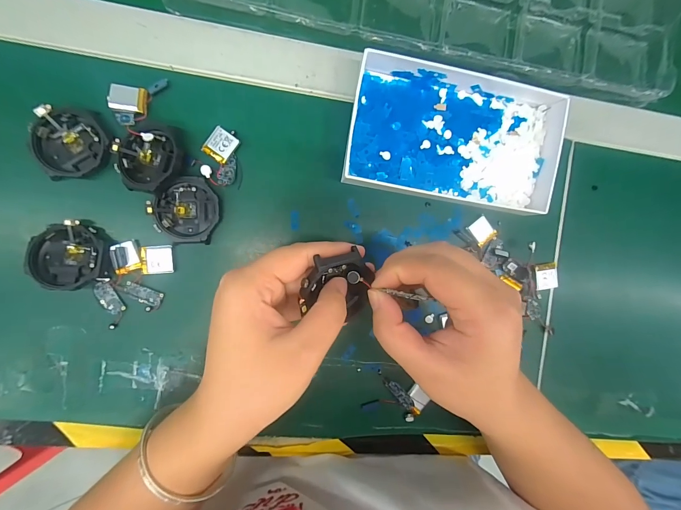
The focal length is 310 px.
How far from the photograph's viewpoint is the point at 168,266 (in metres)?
0.243

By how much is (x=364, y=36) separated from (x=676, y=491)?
821 millimetres

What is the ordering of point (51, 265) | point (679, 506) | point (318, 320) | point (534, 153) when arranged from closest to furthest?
1. point (318, 320)
2. point (51, 265)
3. point (534, 153)
4. point (679, 506)

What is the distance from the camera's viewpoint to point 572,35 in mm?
286

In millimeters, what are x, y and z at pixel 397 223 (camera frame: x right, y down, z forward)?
(49, -28, 268)

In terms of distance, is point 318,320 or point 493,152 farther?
point 493,152

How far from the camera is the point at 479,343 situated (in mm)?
154

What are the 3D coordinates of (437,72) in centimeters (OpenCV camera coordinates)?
(7.7, -14.6, 24.7)

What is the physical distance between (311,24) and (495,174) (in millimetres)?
200

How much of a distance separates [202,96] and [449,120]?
0.666 feet

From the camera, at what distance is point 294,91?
0.832 ft

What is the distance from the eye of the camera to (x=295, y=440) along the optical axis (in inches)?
10.52

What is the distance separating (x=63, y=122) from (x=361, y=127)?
0.224m

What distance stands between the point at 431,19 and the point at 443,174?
0.437ft

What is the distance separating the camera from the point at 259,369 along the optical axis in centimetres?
15.9

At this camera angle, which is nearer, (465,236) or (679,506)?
(465,236)

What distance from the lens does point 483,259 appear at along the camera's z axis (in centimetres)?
28.3

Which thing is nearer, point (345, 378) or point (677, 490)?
point (345, 378)

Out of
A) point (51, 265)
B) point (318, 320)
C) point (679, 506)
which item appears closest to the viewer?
point (318, 320)

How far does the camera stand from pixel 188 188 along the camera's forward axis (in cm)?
24.4

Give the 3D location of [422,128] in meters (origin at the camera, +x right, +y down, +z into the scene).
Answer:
(0.069, -0.108, 0.262)

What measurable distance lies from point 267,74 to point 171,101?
7.8 cm

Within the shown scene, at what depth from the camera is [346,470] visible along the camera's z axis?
244 mm
